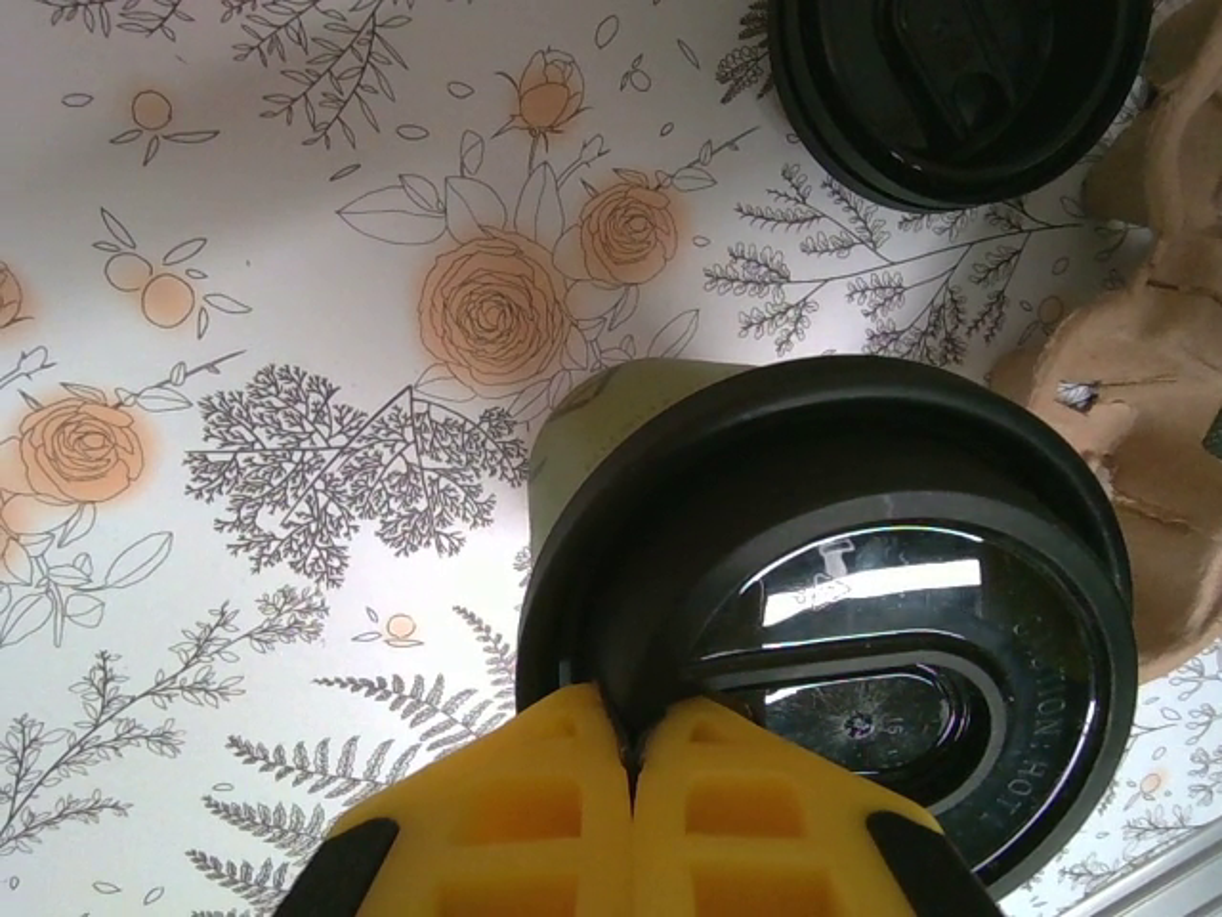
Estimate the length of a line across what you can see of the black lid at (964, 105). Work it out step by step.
Real size ≈ 8.2 cm
Edges: (783, 105), (1121, 105)
Size in pixels = 1121 - 783 = 338 px
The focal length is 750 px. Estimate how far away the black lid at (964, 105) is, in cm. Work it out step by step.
Depth = focal length · real size / size in pixels = 750 · 8.2 / 338 = 18.2 cm
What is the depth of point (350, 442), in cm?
19.5
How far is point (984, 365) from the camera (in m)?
0.23
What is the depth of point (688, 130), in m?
0.20
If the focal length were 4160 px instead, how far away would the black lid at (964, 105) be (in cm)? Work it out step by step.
Depth = focal length · real size / size in pixels = 4160 · 8.2 / 338 = 100.9 cm
